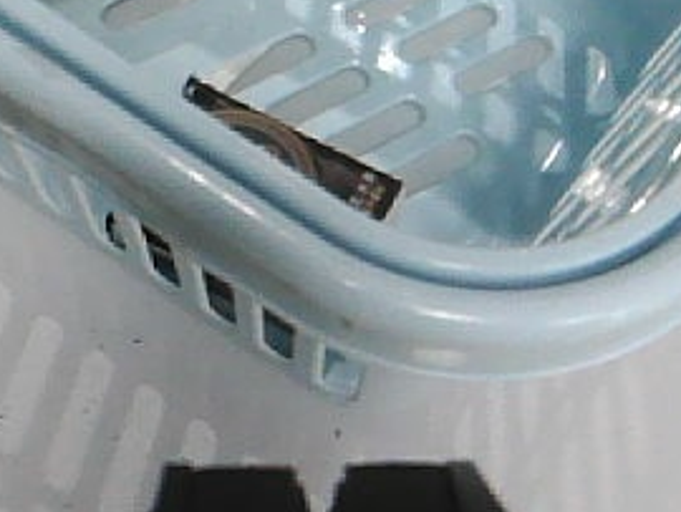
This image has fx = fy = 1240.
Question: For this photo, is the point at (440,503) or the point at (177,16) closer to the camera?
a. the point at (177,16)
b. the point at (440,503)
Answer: b

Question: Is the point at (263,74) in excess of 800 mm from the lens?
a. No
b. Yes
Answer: a

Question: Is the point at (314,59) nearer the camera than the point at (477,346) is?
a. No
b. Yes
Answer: a

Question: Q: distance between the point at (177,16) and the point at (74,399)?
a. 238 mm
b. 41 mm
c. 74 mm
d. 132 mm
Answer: d

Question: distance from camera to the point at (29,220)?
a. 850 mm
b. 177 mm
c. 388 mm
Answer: c

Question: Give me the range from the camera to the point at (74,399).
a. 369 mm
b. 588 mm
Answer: a

